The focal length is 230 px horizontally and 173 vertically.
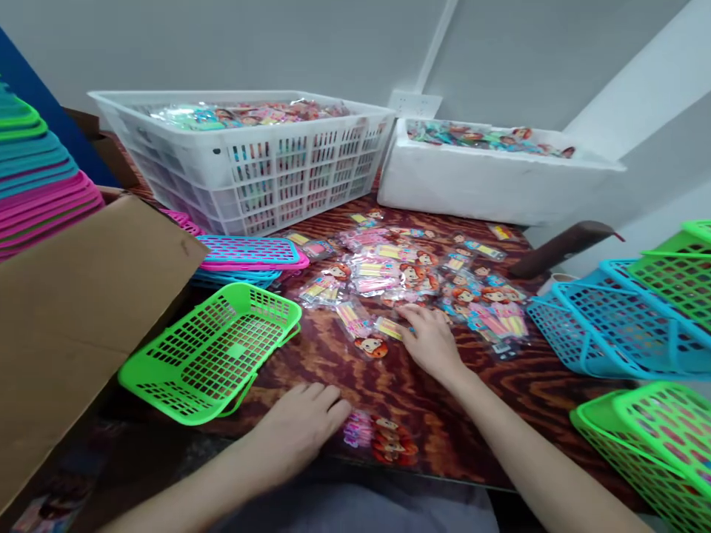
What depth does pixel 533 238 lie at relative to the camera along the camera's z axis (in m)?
0.977

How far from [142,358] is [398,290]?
437 millimetres

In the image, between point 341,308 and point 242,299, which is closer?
point 242,299

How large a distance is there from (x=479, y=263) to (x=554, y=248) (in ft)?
0.482

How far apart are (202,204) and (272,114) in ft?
1.008

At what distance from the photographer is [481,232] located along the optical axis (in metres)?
0.777

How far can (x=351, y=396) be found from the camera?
349 millimetres

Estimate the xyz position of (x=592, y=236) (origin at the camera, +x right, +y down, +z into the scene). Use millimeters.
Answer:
(446, -76, 508)

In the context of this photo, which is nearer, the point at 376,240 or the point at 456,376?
the point at 456,376

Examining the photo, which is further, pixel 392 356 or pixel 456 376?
pixel 392 356

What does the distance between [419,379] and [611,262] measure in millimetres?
381

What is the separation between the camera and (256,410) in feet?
1.015

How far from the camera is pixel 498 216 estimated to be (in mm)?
806

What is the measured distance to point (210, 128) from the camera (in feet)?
1.276

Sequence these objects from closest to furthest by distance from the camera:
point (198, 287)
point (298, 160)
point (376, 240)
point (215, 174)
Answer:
point (215, 174)
point (198, 287)
point (298, 160)
point (376, 240)

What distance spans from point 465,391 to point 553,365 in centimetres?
28.6

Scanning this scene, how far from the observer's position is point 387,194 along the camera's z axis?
0.740 meters

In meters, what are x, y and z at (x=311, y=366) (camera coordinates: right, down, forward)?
(-0.073, 0.216, 0.367)

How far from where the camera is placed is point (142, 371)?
25.1 cm

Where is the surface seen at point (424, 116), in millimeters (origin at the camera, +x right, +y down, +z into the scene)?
(236, -702, 852)

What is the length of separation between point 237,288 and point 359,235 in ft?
1.153

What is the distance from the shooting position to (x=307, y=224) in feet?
2.161

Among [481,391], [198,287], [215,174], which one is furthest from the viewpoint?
[198,287]
